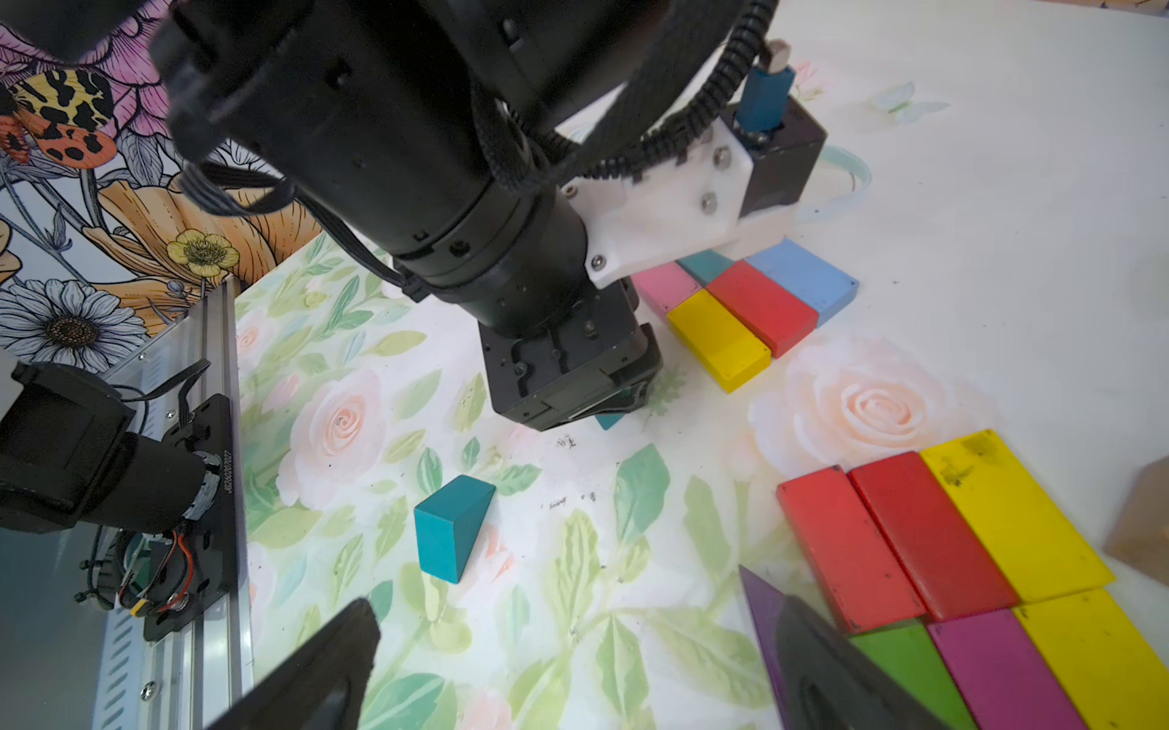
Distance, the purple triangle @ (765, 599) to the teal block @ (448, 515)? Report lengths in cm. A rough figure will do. 16 cm.
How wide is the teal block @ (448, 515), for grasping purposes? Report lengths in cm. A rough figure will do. 4 cm.
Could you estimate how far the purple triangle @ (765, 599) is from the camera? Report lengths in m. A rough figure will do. 0.16 m.
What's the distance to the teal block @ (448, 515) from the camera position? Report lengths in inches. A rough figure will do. 9 in.
